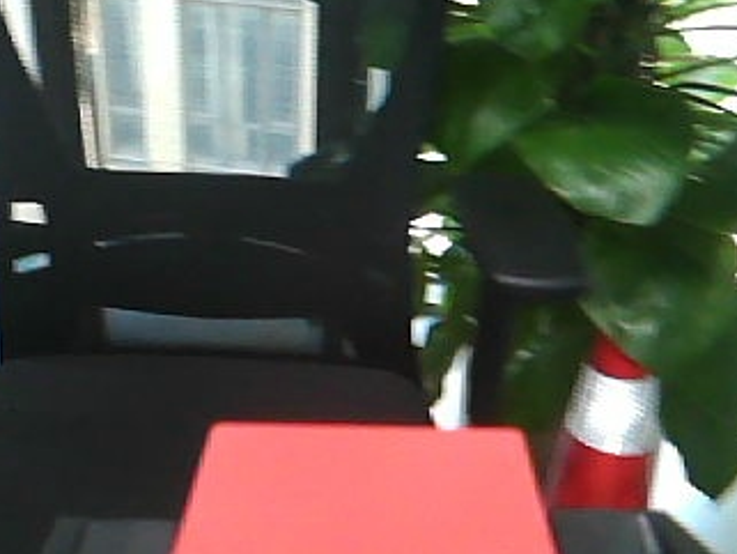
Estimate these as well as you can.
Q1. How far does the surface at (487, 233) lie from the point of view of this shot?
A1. about 880 millimeters

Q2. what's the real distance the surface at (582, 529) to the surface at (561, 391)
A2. about 1212 millimeters

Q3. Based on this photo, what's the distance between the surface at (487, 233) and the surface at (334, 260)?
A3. about 297 millimeters

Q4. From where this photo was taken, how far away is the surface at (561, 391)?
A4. about 1287 millimeters

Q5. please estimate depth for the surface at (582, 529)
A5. about 96 millimeters

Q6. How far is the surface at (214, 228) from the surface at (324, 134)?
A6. about 147 millimeters

